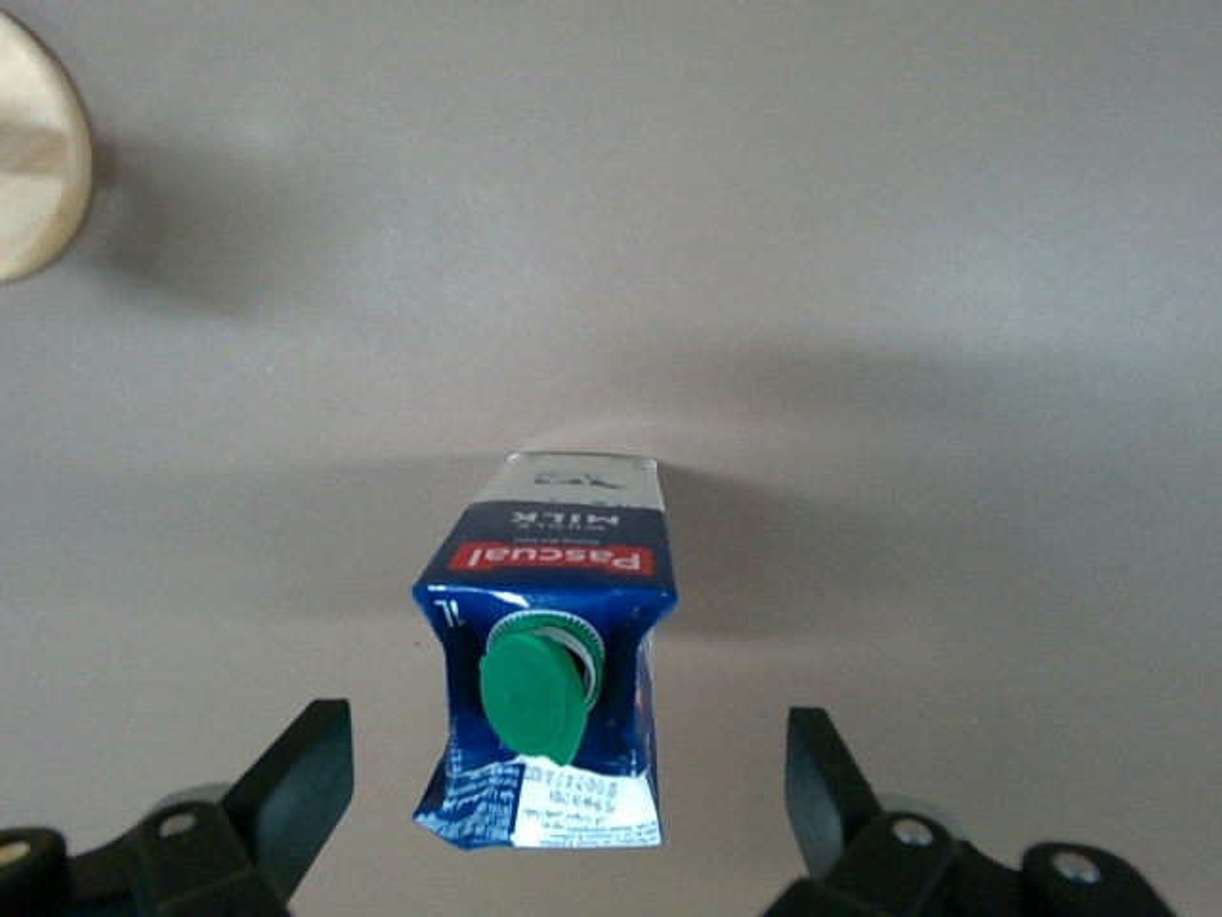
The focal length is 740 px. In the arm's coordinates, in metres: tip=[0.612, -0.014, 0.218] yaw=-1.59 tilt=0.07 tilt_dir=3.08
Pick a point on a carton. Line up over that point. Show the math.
Carton: pixel (548, 633)
Going straight down, the gripper lands at: (574, 717)
Error right in the picture ≈ -0.006 m
Error up in the picture ≈ 0.016 m
Picture right, in the arm's axes = (cos(yaw), sin(yaw)) = (cos(-1.59), sin(-1.59)) = (-0.019, -1.000)
Picture up, in the arm's axes = (-sin(yaw), cos(yaw)) = (1.000, -0.019)
Move = error right · picture right + error up · picture up = -0.006 · (-0.019, -1.000) + 0.016 · (1.000, -0.019) = (0.016, 0.006) m
Target = tip + move = (0.612, -0.014) + (0.016, 0.006) = (0.628, -0.008) m
Length of the move = √(0.016² + 0.006²) = 0.017 m
Lined up to begin with (within 0.02 m)? 0.017 < 0.02, so yes
